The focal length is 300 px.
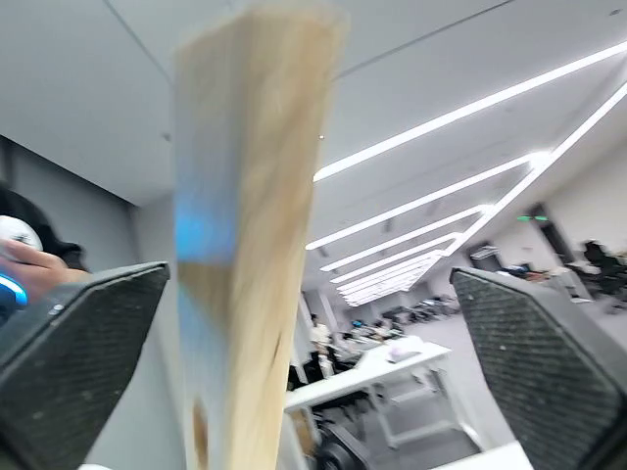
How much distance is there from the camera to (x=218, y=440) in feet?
0.286

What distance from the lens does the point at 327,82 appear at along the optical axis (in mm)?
63

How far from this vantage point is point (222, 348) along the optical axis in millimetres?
67

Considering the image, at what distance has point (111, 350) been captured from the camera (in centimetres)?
6.8

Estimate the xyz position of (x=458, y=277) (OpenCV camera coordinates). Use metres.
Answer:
(0.046, 0.008, 0.094)

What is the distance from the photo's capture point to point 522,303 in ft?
0.213

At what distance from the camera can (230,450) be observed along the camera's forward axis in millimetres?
82

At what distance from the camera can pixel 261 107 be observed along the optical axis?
0.182 ft

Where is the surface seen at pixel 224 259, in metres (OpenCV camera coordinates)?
(-0.018, 0.002, 0.062)

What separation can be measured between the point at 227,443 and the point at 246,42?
9.2cm

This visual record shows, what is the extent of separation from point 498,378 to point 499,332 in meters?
0.012

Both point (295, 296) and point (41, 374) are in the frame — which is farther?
point (295, 296)

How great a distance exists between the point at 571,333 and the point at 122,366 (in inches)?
3.80

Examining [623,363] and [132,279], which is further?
[132,279]

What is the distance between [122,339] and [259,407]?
0.132ft

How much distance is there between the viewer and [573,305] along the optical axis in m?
0.061

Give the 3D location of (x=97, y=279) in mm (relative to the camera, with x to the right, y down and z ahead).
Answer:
(-48, 6, 66)

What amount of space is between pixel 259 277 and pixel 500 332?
0.060 m

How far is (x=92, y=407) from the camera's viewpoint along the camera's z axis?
0.204 ft

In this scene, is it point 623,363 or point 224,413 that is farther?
point 224,413

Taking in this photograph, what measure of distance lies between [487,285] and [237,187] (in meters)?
0.067
